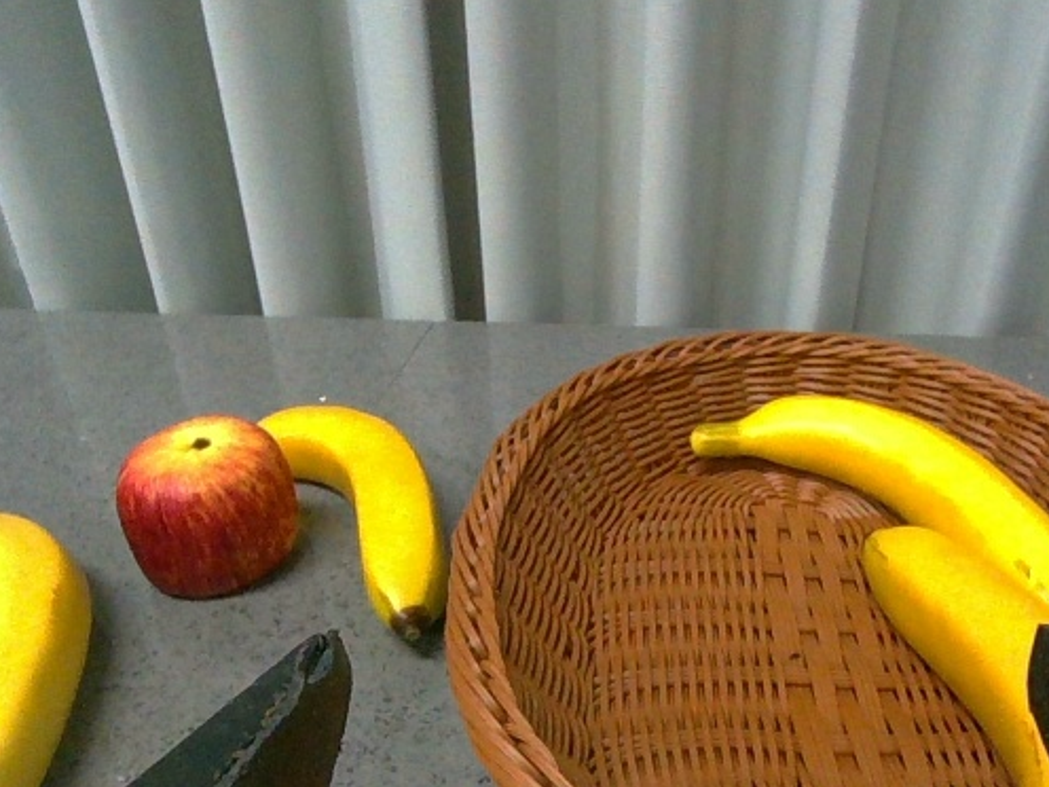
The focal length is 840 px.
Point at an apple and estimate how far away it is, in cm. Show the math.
Position in the image: (206, 502)
Edge pixels: (181, 424), (236, 589)
Size in pixels = √((236 − 181)² + (589 − 424)²) = 174 px
Physical size ≈ 7.4 cm
Depth = focal length × physical size / size in pixels = 840 × 7.4 / 174 = 35.7 cm
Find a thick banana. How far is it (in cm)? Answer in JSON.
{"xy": [893, 455], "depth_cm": 36.7}
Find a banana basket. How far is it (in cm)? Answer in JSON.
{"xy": [694, 703], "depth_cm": 28.6}
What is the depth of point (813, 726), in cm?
27.7
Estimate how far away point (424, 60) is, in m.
0.548
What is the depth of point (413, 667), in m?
0.314
